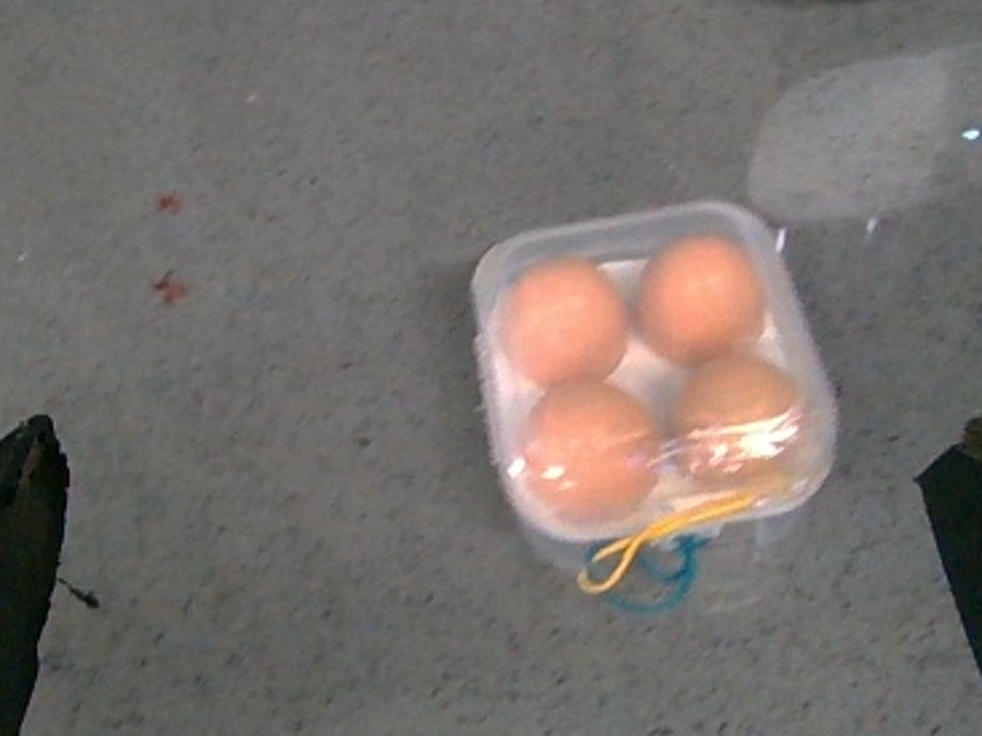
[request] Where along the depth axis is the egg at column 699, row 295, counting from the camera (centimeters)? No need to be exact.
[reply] 34
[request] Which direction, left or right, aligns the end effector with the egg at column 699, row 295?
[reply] right
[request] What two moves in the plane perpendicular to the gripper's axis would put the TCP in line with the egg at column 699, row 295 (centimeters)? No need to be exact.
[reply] right 9, then down 12
